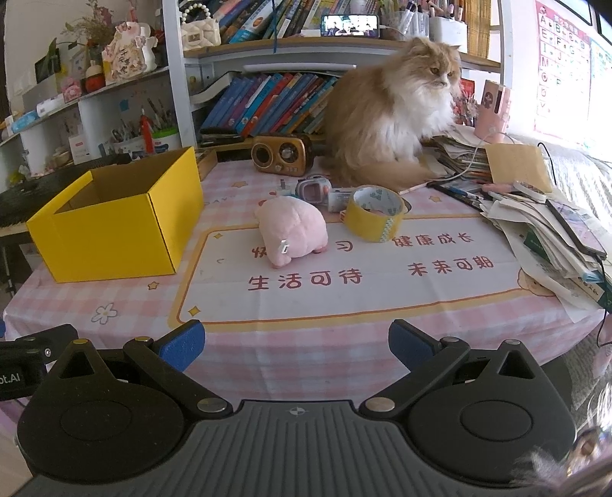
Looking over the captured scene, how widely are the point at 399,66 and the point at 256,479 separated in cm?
62.5

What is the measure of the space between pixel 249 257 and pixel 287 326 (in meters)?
0.131

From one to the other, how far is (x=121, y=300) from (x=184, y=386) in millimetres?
323

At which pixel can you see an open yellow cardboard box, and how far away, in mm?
(115, 229), 303 mm

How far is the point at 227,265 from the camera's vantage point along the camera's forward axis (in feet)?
1.200

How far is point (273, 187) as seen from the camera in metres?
0.565

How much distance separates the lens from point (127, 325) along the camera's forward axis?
0.925 feet

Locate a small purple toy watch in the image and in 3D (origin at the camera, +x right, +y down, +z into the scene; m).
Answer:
[313, 189], at (0.031, -0.106, 0.461)

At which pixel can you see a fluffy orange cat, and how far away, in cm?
(391, 110), 50.6 cm

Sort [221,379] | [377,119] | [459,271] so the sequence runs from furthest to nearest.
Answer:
[377,119]
[459,271]
[221,379]

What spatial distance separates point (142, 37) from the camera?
51.0cm

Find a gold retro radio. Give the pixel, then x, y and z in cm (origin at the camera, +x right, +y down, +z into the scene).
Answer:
[282,155], at (-2.8, -21.1, 59.0)

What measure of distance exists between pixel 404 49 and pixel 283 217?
0.463m

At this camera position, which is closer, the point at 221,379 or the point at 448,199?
the point at 221,379

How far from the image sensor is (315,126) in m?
0.773

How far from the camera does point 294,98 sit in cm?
72.5

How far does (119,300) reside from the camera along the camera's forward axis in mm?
315

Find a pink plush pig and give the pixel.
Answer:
(292, 233)

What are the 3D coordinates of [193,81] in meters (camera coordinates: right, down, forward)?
(-0.319, -0.544, 0.741)

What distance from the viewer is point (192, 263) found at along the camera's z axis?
0.372m

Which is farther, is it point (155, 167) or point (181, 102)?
point (181, 102)

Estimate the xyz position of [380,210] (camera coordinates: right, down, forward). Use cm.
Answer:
(13.6, -6.9, 43.9)
